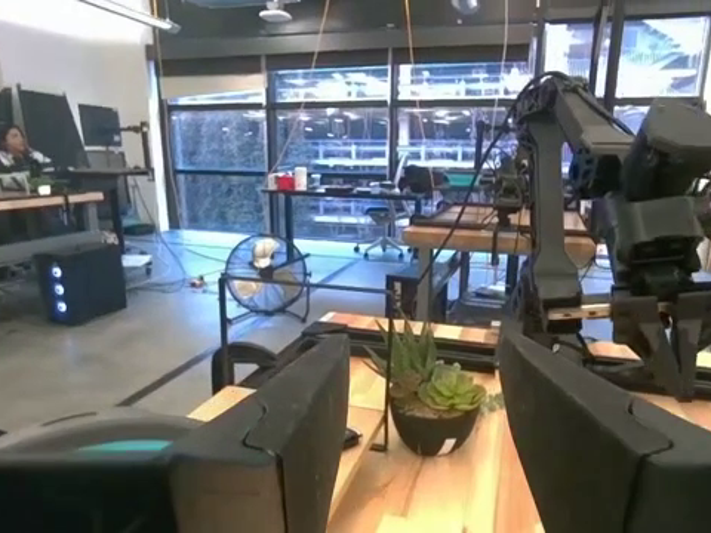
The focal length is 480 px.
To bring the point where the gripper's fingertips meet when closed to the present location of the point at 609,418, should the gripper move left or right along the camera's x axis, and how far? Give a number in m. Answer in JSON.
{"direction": "right", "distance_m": 0.018}

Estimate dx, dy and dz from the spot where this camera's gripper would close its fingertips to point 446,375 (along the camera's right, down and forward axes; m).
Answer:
(0.083, 0.100, 0.414)

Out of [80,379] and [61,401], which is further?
[80,379]

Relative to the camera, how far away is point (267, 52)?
4.72m

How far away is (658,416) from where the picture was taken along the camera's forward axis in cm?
6.4

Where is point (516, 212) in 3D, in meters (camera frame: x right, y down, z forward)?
(0.662, -0.222, 1.932)

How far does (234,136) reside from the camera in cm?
501.3

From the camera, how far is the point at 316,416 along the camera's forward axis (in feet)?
0.24

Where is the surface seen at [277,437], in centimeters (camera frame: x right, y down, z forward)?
(-1.0, 2.2, 6.1)

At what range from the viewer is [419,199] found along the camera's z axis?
3519 millimetres

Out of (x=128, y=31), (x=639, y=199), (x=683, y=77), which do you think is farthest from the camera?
(x=128, y=31)

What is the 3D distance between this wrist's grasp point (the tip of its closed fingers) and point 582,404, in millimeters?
43

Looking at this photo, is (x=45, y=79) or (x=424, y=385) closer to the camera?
(x=424, y=385)

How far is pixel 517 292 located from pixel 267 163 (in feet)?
14.87

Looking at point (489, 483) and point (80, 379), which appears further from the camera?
point (80, 379)

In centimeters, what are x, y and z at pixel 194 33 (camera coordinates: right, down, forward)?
(-161.1, -235.5, 495.8)

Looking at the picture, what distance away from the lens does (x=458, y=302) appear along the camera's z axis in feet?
9.61

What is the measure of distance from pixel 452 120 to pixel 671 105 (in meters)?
4.08

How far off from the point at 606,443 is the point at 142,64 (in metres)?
5.73

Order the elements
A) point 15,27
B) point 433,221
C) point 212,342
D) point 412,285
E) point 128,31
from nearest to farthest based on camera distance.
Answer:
point 433,221 < point 412,285 < point 212,342 < point 15,27 < point 128,31

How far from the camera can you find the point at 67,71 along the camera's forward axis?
4311 millimetres

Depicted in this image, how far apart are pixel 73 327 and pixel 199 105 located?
2799mm

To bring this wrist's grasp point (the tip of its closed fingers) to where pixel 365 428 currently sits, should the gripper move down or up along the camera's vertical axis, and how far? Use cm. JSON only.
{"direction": "down", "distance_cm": 14.4}

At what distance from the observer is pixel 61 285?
3.17 meters

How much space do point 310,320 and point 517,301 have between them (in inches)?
103.43

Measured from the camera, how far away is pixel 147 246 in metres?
4.88

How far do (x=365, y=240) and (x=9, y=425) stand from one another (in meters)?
2.99
